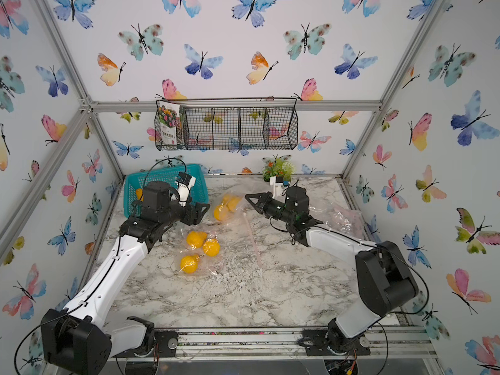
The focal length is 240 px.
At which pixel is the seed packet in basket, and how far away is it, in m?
(168, 118), 0.908 m
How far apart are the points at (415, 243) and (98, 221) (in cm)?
126.4
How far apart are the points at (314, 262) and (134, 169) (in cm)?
97.0
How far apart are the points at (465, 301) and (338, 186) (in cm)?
65.6
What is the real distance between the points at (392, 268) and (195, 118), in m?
0.822
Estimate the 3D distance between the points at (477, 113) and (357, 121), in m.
0.432
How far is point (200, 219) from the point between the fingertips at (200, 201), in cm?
9.0
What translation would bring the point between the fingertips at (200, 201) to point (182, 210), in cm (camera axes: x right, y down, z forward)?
-4.4, 2.3, -10.1
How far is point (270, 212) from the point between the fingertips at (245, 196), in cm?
12.0
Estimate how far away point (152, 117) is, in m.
0.904
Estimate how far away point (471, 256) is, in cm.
62.8
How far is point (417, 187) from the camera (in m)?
0.803
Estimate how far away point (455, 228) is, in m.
0.669
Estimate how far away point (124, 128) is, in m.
1.046
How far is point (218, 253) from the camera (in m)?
0.940
